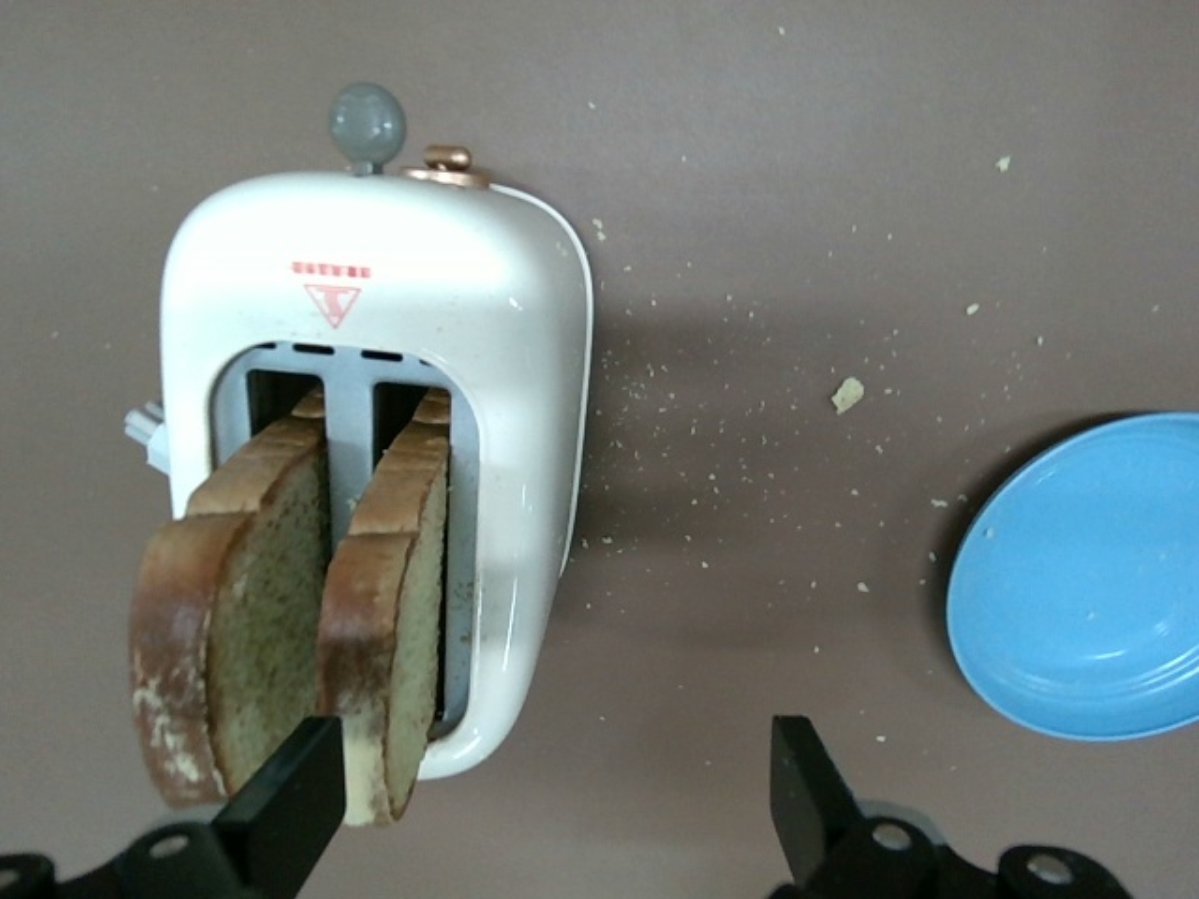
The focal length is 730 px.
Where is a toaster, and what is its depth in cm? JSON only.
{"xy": [364, 285], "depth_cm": 21.8}
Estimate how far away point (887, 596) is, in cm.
42.4
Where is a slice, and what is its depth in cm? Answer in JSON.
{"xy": [381, 613], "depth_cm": 18.0}
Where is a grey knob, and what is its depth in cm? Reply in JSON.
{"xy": [368, 130], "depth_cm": 22.2}
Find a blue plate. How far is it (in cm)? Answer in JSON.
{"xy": [1076, 570], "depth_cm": 40.9}
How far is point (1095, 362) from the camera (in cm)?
37.6
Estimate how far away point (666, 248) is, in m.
0.37
